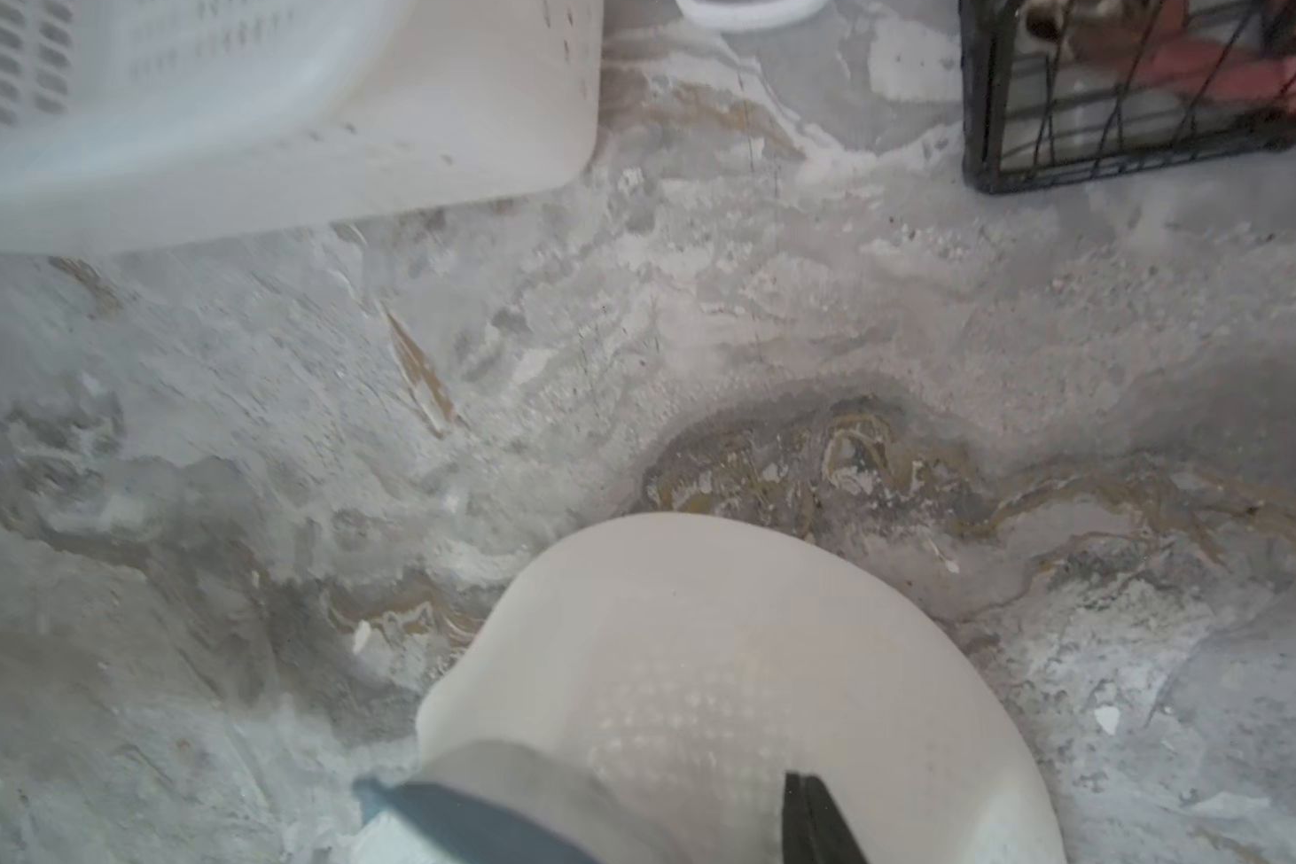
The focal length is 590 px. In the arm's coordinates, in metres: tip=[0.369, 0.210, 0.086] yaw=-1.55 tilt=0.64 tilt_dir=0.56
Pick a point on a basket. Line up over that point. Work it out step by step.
Basket: at (393, 45)
Where the gripper would land: (829, 684)
Offset right in the picture ≈ -0.049 m
Offset up in the picture ≈ 0.113 m
Picture right, in the arm's axes = (cos(yaw), sin(yaw)) = (cos(-1.55), sin(-1.55)) = (0.021, -1.000)
Picture up, in the arm's axes = (-sin(yaw), cos(yaw)) = (1.000, 0.021)
Move = offset right * picture right + offset up * picture up = -0.049 * (0.021, -1.000) + 0.113 * (1.000, 0.021) = (0.112, 0.051) m
Target = tip + move = (0.369, 0.210) + (0.112, 0.051) = (0.481, 0.261) m
Length of the move = sqrt(0.112^2 + 0.051^2) = 0.123 m
Lined up already (within 0.02 m)? 0.123 >= 0.02, so no
